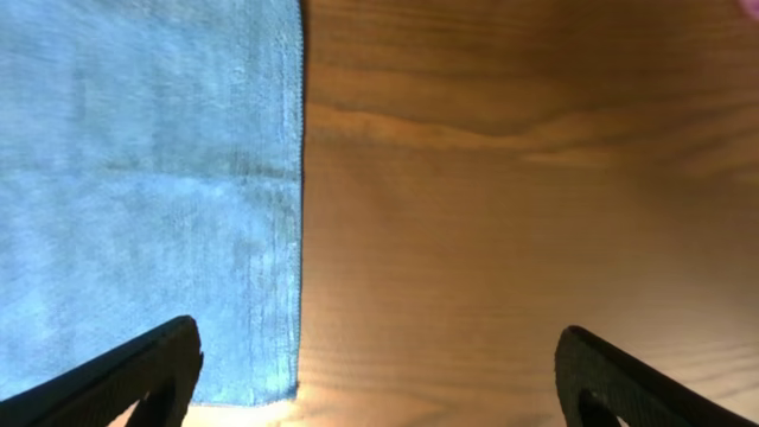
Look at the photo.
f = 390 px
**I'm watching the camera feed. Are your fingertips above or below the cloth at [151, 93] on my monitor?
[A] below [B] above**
[A]

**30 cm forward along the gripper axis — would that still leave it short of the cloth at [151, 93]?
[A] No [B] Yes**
[A]

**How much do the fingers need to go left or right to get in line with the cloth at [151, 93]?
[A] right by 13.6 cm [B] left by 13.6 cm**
[B]

